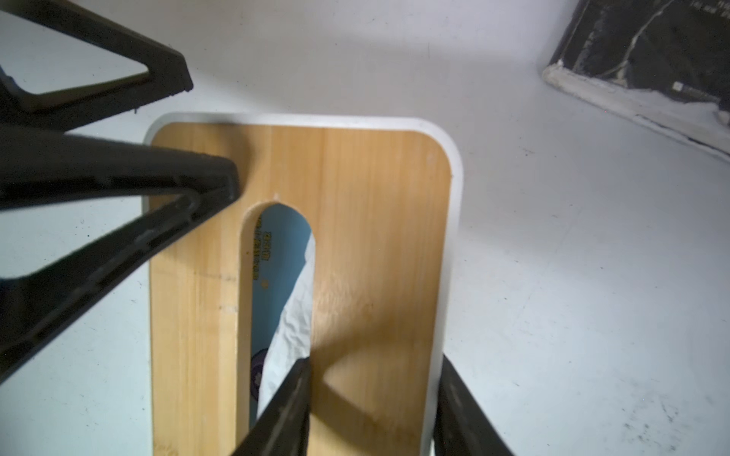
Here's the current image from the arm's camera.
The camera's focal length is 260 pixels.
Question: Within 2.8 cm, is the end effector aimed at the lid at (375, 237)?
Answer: no

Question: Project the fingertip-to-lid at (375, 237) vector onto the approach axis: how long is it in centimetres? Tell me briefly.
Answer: About 0.9 cm.

